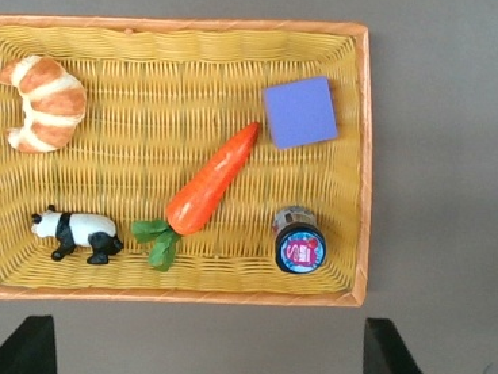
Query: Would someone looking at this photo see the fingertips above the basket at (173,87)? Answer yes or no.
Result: No.
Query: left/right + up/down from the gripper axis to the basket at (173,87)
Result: 64 millimeters to the left; 95 millimeters up.
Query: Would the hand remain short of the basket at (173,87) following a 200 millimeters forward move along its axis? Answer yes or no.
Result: Yes.
